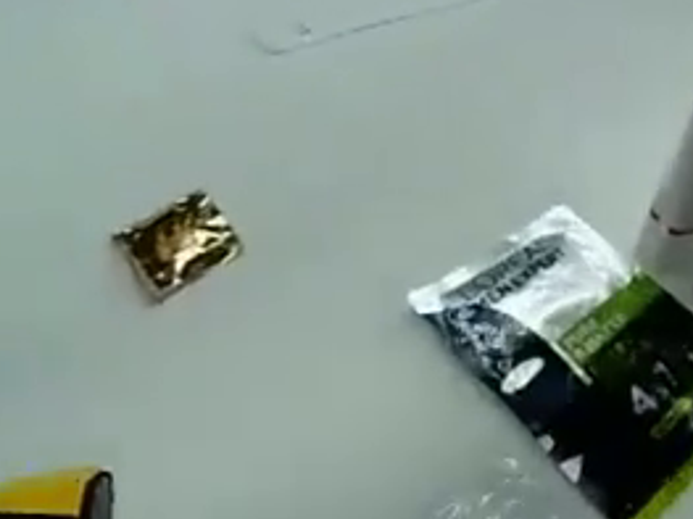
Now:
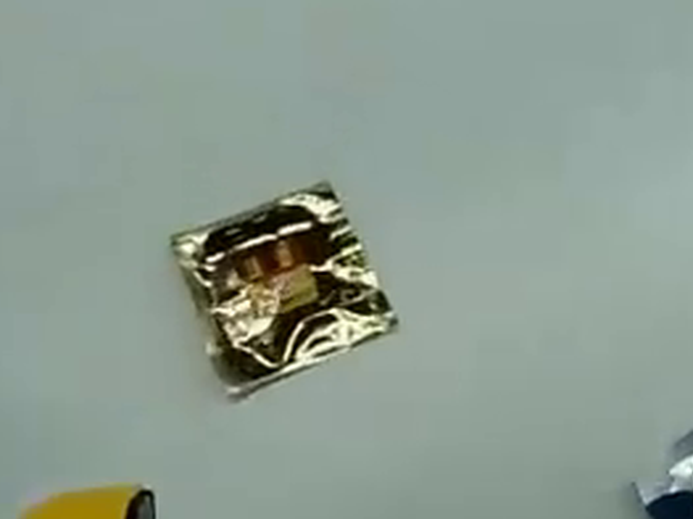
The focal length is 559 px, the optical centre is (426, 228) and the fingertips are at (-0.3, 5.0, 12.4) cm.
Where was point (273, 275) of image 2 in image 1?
[172, 238]
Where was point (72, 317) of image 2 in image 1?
[50, 288]
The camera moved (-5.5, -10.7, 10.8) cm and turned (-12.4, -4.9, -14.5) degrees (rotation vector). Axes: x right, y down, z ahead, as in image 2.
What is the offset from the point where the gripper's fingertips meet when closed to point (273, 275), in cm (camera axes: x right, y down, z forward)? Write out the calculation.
Match in image 1: (172, 238)
Lens distortion: large, but it has little effect on this depth
With the camera's turn undone = (172, 238) rotated by (12.4, 4.9, 14.5) degrees = (241, 60)
Shift in y = 60 - 275 = -215 px
Pixels from centre = 60 - 228 = -168 px
Depth = (focal length × move down - pixels from centre × move ahead) / shift = (559 × (-10.7) - (-168) × 10.8) / (-215) = (-5981.3 - (-1814.4)) / (-215) = -4166.9 / (-215) = 19.4 cm
Right of the camera ≈ -5.5 cm
Down from the camera ≈ 1.6 cm
Offset = (right, down, depth) - fingertips = (-5.5, 1.6, 19.4) - (-0.3, 5.0, 12.4) = (-5.2, -3.4, 7.0) cm
Is that point where the fingertips would close? no
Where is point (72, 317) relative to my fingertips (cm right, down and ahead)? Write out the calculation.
Match in image 1: (50, 288)
Lens distortion: too large to triangulate
Depth by eye ≈ 16.9 cm
Right of the camera ≈ -12.7 cm
Down from the camera ≈ 3.2 cm
Offset = (right, down, depth) - fingertips = (-12.7, 3.2, 16.9) - (-0.3, 5.0, 12.4) = (-12.4, -1.8, 4.5) cm
Is that point where the fingertips would close? no
